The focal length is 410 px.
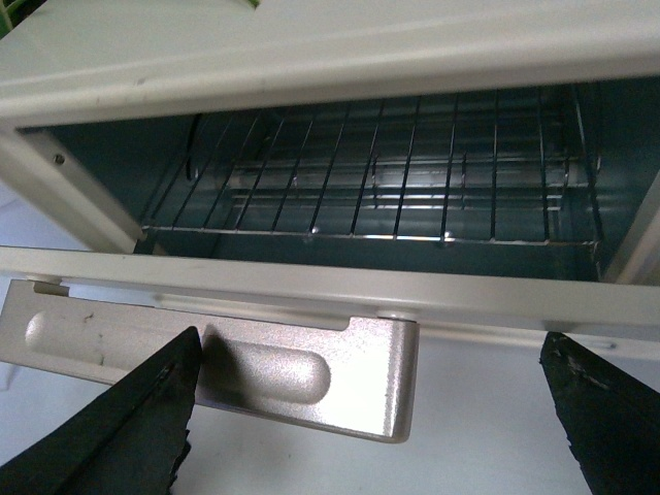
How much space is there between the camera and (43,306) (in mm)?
130

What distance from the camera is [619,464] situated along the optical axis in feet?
0.250

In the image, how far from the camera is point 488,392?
8.40 inches

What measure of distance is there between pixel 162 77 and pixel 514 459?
218 millimetres

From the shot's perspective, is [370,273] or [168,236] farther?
[168,236]

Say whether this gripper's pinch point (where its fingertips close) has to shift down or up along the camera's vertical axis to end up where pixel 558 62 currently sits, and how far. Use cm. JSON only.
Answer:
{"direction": "up", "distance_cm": 6.3}

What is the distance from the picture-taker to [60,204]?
0.217m

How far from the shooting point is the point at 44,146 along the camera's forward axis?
19.1cm

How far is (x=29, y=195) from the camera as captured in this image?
0.674 ft

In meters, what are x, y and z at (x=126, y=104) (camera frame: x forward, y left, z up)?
(0.119, 0.060, 0.043)

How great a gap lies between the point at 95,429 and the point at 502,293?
0.085 m

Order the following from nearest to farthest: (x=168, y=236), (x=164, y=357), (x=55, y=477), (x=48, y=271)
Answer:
(x=55, y=477)
(x=164, y=357)
(x=48, y=271)
(x=168, y=236)

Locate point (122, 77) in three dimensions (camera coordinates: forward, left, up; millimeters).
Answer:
(120, 61, 52)

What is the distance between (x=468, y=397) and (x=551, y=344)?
13.2cm

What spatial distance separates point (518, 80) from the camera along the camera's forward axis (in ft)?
0.303

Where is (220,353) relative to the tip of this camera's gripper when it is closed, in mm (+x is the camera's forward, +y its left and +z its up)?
(1, 35, -3)

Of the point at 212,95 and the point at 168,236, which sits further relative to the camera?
the point at 168,236

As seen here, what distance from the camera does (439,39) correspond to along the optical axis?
0.303 ft

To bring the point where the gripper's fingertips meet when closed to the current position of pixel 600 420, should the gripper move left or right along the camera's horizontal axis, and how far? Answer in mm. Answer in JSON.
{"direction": "right", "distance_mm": 45}

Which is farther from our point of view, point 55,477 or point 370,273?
point 370,273

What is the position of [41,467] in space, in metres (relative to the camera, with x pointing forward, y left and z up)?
(0.060, 0.043, -0.032)

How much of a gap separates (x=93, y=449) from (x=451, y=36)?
106 millimetres

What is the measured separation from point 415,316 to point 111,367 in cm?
8.2

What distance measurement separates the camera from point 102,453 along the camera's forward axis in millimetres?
64

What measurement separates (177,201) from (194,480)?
0.167 m

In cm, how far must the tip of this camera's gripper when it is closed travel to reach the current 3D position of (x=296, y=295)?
2.0

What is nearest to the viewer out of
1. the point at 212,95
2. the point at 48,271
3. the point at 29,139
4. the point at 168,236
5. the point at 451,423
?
the point at 212,95
